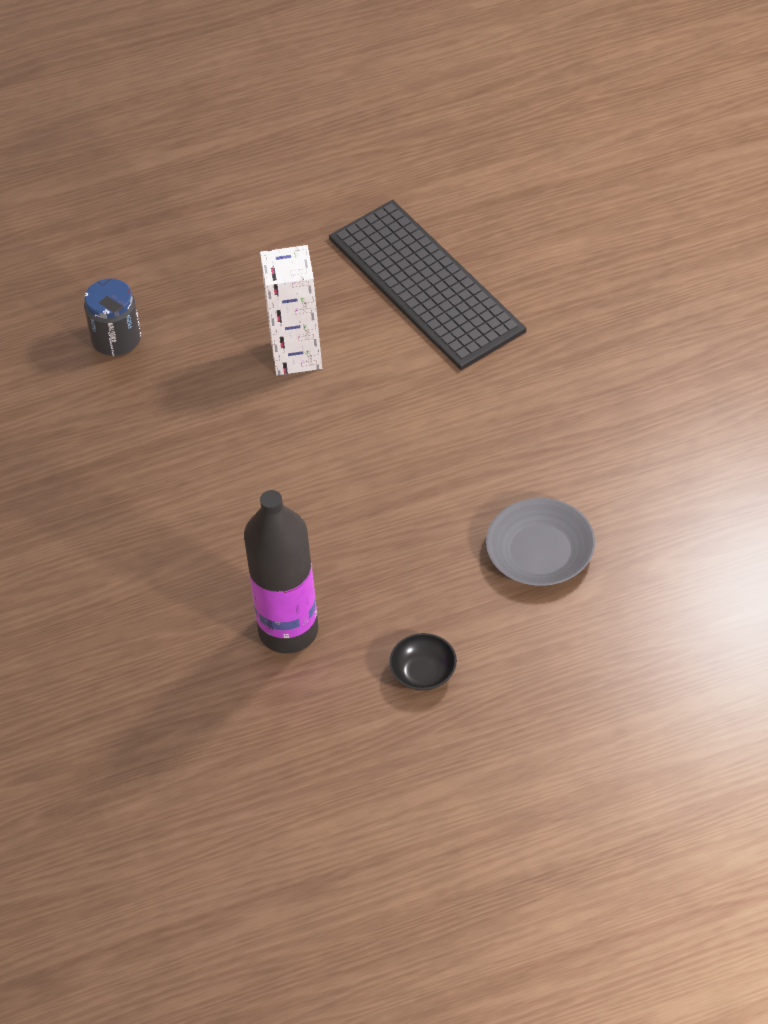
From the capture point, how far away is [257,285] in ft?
13.134

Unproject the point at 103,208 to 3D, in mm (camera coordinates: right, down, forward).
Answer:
(-467, -505, 4122)

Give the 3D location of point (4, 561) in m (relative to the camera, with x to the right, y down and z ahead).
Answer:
(-0.566, 0.074, 3.692)

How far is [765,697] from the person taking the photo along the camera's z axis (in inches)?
137.39

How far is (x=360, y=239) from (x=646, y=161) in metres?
0.507

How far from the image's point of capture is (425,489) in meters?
3.738

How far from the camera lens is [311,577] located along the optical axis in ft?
11.420

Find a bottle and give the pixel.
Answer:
(281, 576)

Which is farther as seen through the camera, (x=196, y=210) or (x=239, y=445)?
(x=196, y=210)

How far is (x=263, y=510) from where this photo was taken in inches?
131.98

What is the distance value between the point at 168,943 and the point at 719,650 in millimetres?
888

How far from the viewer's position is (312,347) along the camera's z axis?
12.620 feet

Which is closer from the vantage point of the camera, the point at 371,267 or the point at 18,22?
the point at 371,267

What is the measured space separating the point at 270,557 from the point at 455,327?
2.252 ft

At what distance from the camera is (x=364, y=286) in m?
3.992

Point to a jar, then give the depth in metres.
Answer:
(112, 317), 3.851 metres

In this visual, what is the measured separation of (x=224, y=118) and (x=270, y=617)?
1109 millimetres

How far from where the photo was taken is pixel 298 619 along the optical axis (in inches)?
138.21

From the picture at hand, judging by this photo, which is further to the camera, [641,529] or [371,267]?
[371,267]
